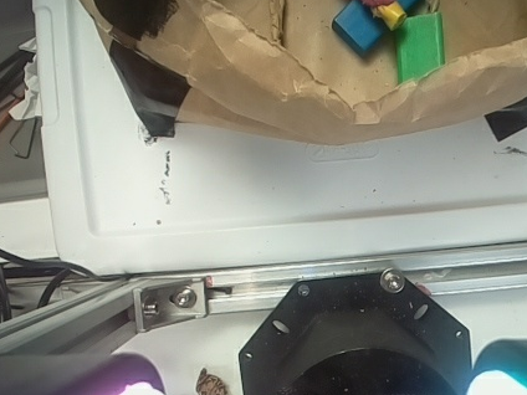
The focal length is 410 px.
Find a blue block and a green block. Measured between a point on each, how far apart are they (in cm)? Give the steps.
Blue block: pixel (361, 30), depth: about 27.0 cm
Green block: pixel (418, 40), depth: about 26.7 cm
Difference across the image: about 3.8 cm
Depth difference = 27.0 - 26.7 = 0.3 cm
Straight-line distance = sqrt(difference across the image^2 + depth difference^2) = sqrt(3.8^2 + 0.3^2) = 3.8 cm
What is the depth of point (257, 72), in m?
0.160
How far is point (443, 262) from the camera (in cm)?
27.5
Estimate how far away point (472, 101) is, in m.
0.185
